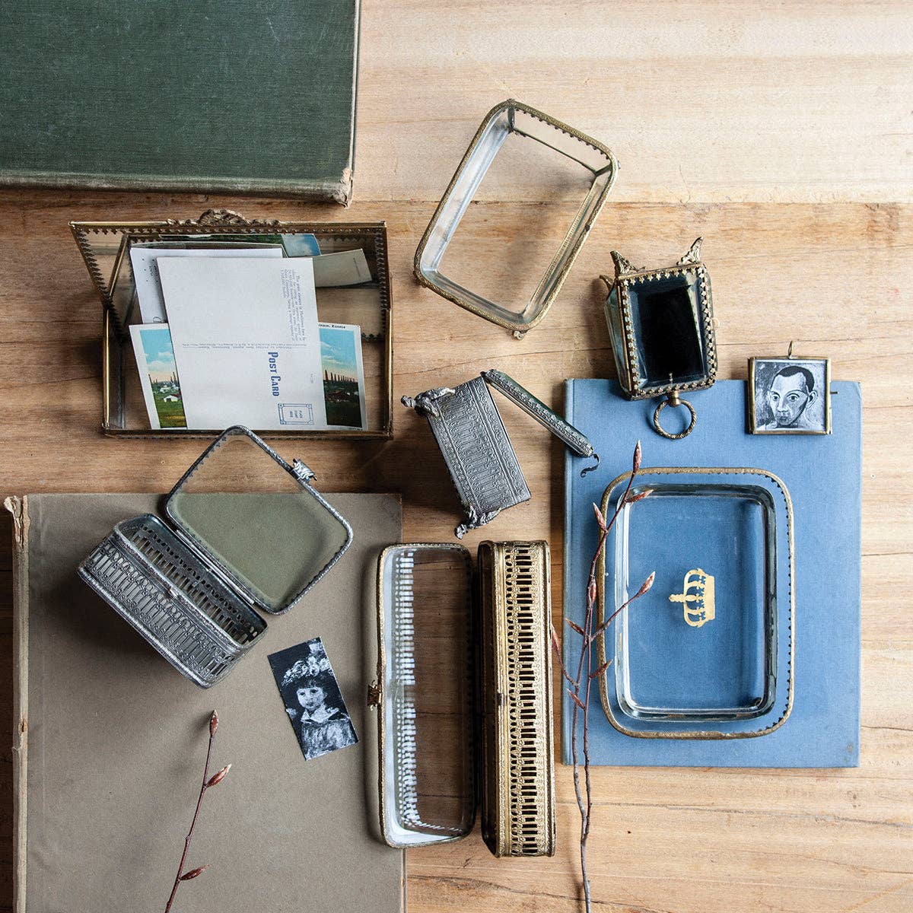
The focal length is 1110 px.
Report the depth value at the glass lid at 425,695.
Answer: Looks like 0.648 m.
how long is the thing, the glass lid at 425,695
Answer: Looks like 0.173 m.
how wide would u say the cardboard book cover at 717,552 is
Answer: It's about 0.181 m across.
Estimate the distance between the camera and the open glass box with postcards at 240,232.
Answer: Close to 0.603 m.
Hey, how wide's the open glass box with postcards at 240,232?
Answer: 0.170 m or so.
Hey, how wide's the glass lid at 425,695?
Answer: It's about 0.053 m across.
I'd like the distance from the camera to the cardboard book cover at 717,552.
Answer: 0.665 m.
